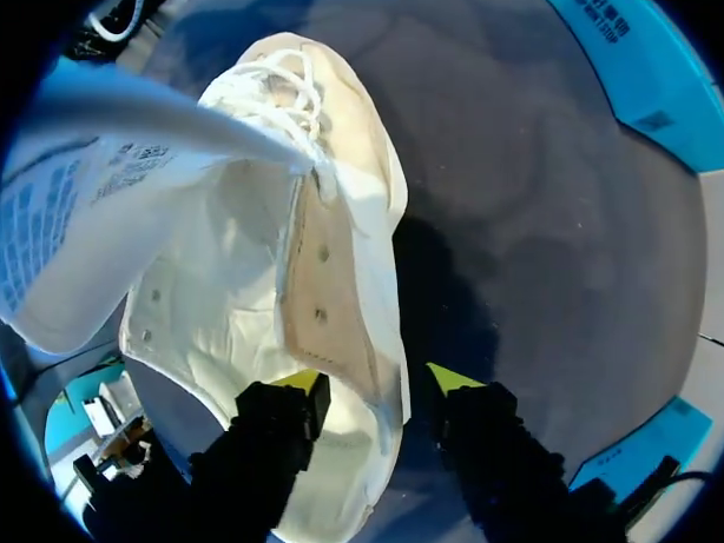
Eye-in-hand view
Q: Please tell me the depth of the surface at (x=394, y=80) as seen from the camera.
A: Roughly 144 millimetres.
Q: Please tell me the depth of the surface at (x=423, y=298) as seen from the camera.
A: Roughly 157 millimetres.
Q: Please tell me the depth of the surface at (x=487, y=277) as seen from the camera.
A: Roughly 150 millimetres.
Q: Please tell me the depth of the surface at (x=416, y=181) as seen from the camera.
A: Roughly 151 millimetres.
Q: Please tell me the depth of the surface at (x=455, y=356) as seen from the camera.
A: Roughly 158 millimetres.
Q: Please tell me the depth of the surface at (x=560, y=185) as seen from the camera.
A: Roughly 134 millimetres.
